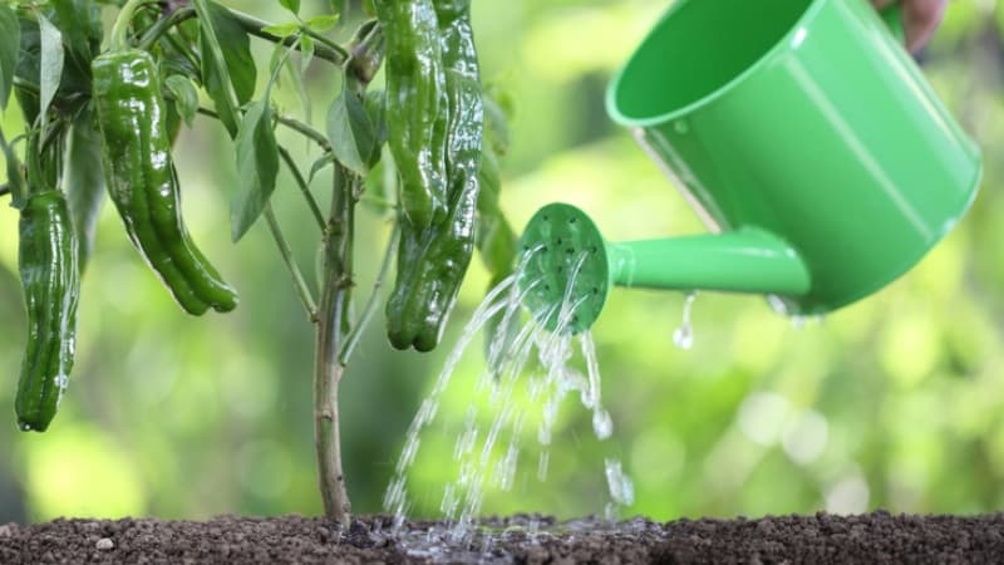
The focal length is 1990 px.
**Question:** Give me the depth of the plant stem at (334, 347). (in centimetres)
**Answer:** 82.3 centimetres.

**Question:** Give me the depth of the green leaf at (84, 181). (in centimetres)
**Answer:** 84.9 centimetres.

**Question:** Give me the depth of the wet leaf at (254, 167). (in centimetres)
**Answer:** 74.6 centimetres.

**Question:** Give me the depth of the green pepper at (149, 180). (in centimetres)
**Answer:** 72.8 centimetres.

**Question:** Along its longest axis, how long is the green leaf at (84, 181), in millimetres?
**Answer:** 67 millimetres.

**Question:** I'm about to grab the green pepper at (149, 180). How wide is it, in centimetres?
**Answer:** 2.5 centimetres.

